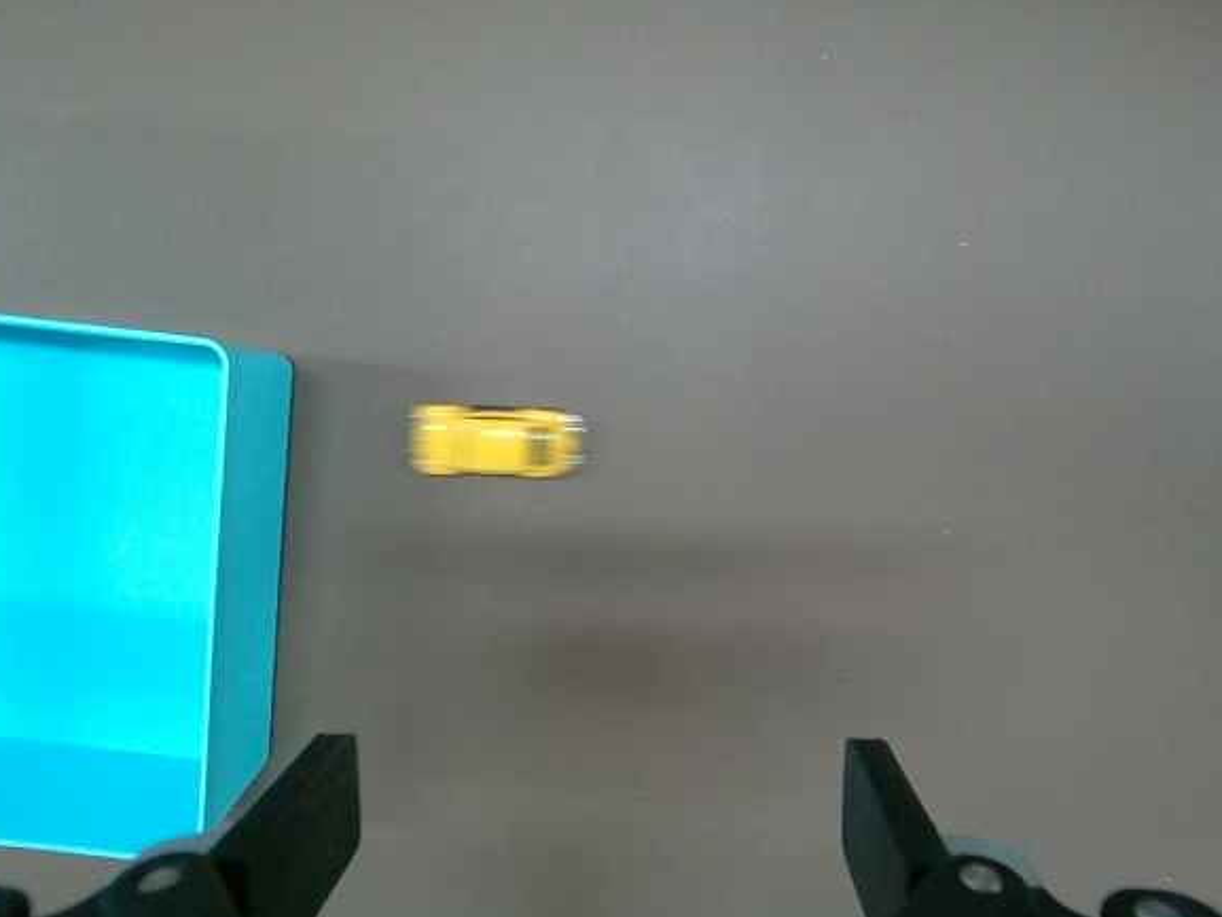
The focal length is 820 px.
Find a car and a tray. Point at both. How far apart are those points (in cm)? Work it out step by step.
Car: pixel (498, 441), depth: about 54.1 cm
Tray: pixel (255, 558), depth: about 50.7 cm
Gap across the image: about 16.3 cm
Depth gap = 54.1 - 50.7 = 3.4 cm
Total distance = sqrt(gap across the image^2 + depth gap^2) = sqrt(16.3^2 + 3.4^2) = 16.7 cm
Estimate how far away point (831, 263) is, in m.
0.53
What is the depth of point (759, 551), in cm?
55.1
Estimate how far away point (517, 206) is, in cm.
53.0
